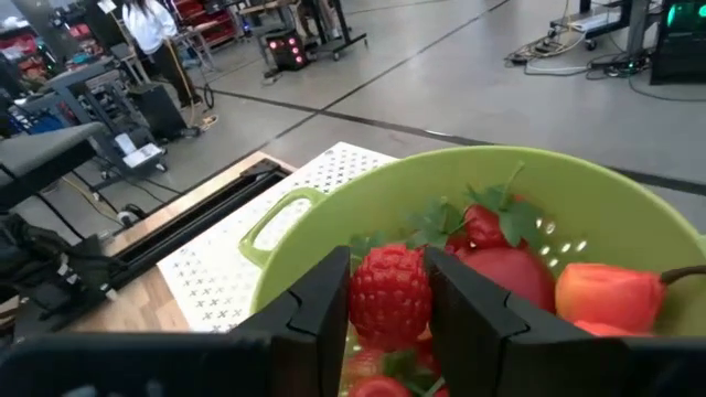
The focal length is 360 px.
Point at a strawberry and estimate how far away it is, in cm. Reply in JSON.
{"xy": [388, 291], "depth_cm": 9.1}
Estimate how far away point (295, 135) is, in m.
3.00
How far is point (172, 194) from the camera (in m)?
2.75
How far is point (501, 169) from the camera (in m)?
0.17
